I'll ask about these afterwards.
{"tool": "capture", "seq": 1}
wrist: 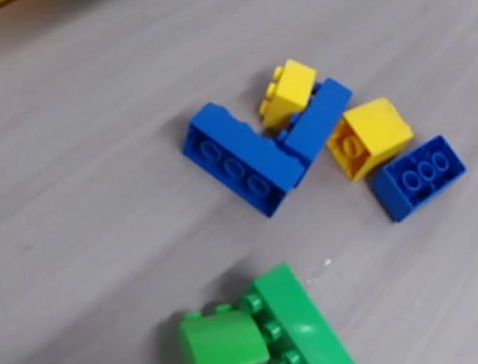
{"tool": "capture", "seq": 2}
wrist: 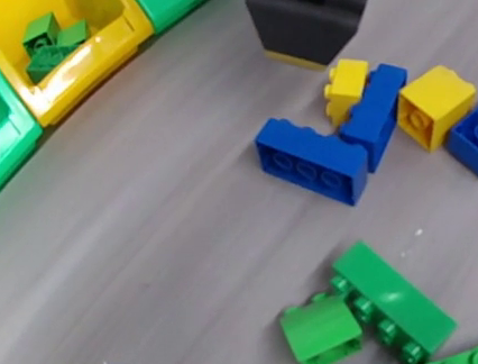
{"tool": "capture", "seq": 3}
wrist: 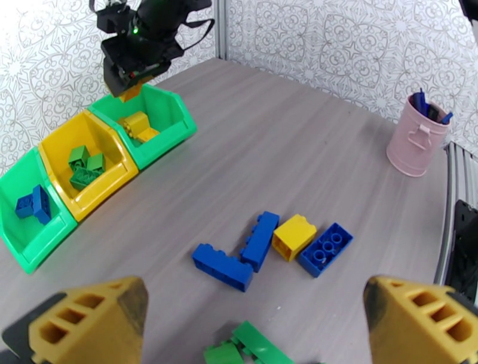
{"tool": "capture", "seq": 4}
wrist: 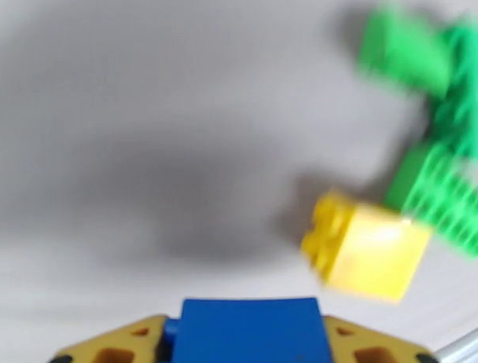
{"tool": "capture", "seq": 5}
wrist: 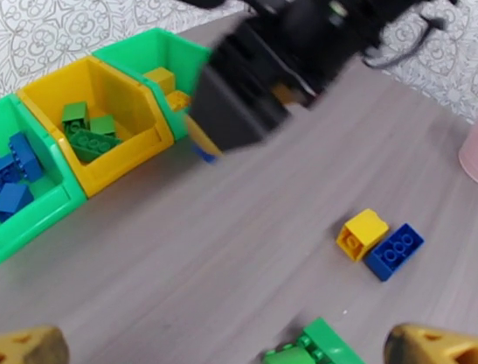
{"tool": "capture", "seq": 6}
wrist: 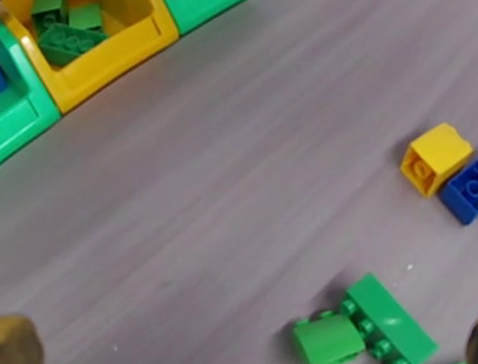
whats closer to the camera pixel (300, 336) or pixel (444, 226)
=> It looks like pixel (300, 336) is nearer.
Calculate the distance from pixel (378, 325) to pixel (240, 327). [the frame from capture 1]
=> 0.090 m or so.
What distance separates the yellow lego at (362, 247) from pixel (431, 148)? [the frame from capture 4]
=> 0.053 m or so.
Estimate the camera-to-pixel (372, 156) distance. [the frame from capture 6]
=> Approximately 0.362 m.
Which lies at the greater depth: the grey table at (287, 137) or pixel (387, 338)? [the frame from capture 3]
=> The farther one is the grey table at (287, 137).
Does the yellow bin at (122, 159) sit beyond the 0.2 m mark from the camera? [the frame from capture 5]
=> yes
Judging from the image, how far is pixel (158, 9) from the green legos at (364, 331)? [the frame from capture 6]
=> Around 0.290 m.
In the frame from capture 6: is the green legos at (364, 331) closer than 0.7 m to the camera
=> yes
